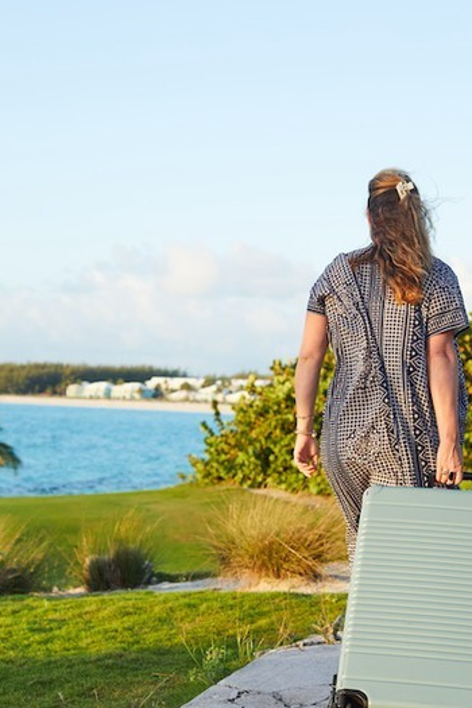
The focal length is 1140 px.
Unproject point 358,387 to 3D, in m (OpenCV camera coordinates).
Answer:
(0.46, 0.13, 4.25)

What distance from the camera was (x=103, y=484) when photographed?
53.4 m

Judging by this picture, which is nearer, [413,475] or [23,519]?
[413,475]

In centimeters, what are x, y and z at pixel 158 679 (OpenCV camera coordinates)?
(-39, 163, 568)

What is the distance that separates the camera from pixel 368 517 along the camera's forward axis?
151 inches

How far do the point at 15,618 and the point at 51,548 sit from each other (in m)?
6.12

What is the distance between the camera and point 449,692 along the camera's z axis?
3525 millimetres

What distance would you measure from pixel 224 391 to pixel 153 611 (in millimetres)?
14271

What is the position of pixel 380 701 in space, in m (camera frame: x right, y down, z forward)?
(0.45, 1.09, 3.53)

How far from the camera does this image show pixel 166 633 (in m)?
6.95

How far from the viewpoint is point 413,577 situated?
3711mm

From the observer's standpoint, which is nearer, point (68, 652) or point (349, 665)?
point (349, 665)

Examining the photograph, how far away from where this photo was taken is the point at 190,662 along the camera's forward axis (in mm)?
6046

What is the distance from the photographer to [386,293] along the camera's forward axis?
427 centimetres

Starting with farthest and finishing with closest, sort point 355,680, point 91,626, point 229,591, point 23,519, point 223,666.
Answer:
point 23,519
point 229,591
point 91,626
point 223,666
point 355,680

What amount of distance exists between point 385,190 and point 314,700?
2.09 meters

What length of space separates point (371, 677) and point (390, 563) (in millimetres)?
386

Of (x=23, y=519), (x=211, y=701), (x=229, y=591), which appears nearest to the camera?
(x=211, y=701)

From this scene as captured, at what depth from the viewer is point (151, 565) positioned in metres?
10.8

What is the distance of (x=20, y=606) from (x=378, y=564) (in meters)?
5.17

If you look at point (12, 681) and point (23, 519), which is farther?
point (23, 519)

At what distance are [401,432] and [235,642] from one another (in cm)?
281

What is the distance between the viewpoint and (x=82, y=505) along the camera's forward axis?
16.6m
